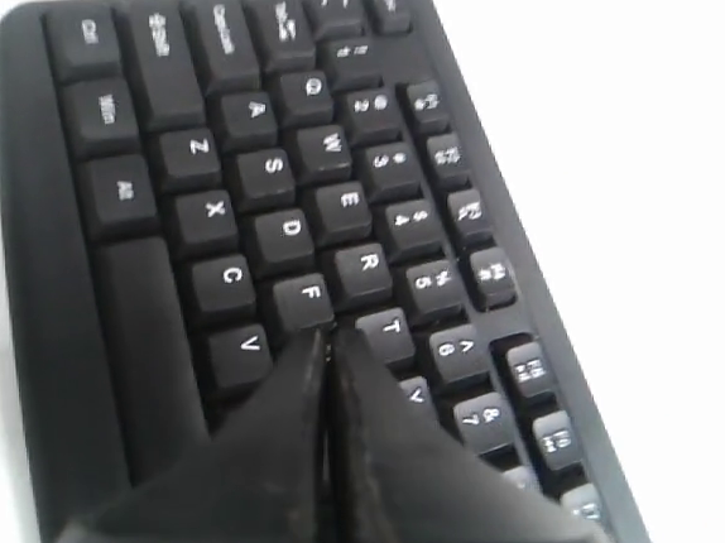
[INFO] pre-approach TCP alignment for the keyboard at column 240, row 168: left 2.3 centimeters, up 3.0 centimeters
[INFO] range to the keyboard: 17.2 centimeters
